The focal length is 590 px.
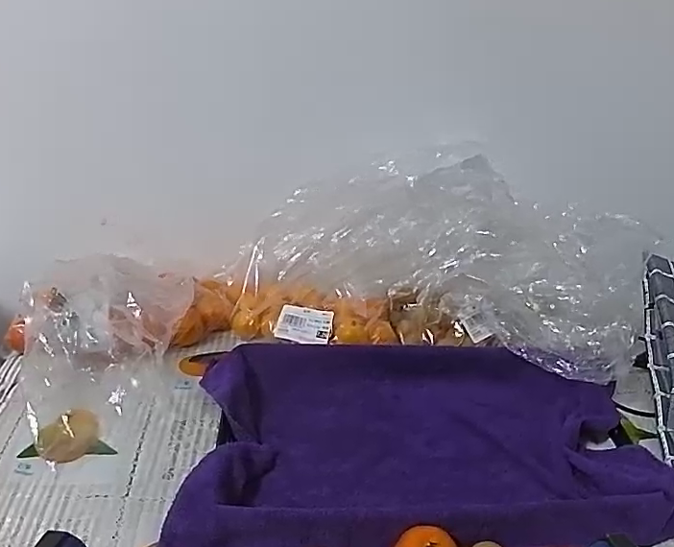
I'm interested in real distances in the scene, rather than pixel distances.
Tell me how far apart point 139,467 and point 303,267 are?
282mm

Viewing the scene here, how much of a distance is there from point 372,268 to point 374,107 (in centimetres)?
18.0

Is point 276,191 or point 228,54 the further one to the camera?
point 276,191

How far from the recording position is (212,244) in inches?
27.04

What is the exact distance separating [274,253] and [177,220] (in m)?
0.13

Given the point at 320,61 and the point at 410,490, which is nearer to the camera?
the point at 410,490

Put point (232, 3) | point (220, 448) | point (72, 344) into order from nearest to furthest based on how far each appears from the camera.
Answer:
point (220, 448), point (72, 344), point (232, 3)

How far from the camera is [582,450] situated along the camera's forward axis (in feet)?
1.46

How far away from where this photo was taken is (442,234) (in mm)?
629

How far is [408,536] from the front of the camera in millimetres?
338

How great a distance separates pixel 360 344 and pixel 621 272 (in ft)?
0.86

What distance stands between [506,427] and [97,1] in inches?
23.70

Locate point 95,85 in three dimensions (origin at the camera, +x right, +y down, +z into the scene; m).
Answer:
(-0.266, -0.218, 0.602)

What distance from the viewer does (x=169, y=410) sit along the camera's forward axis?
499 mm

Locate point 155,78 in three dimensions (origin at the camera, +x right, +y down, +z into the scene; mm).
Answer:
(-197, -220, 607)

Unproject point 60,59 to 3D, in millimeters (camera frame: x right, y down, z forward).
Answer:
(-305, -252, 585)

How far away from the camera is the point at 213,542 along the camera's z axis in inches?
13.79

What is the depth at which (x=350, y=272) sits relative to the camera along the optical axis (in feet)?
2.08

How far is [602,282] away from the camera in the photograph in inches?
21.20

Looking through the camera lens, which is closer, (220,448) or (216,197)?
(220,448)

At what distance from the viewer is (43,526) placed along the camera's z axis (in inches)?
14.39

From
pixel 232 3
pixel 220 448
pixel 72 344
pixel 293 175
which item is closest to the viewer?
pixel 220 448

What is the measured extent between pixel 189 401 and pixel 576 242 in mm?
373
